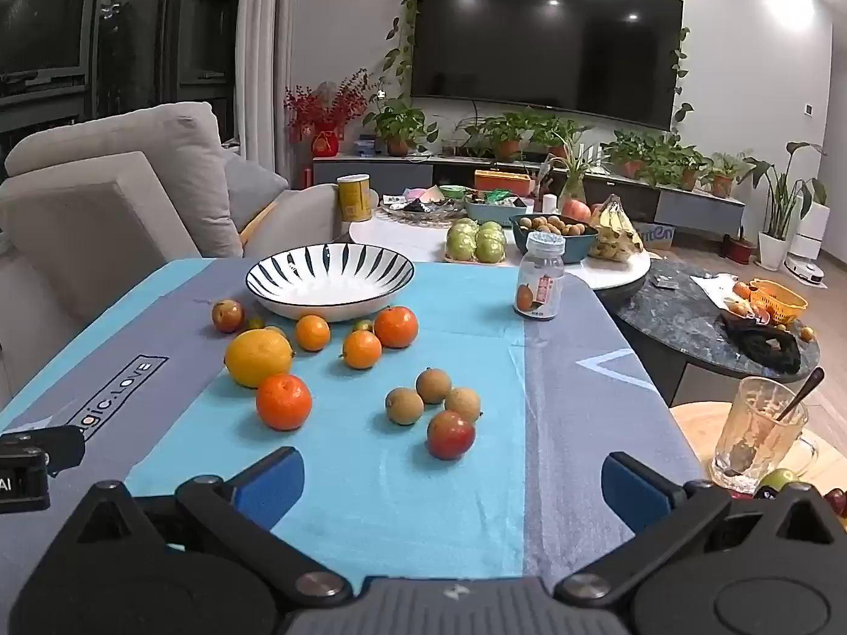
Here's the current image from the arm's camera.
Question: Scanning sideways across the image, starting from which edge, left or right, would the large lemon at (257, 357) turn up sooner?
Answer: Left

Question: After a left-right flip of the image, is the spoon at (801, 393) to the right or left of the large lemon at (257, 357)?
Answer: Left

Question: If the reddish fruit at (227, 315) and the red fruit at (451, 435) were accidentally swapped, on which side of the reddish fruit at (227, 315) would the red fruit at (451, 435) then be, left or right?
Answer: Left

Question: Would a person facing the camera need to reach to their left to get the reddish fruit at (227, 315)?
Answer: No

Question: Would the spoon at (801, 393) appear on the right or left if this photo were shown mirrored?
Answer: Left

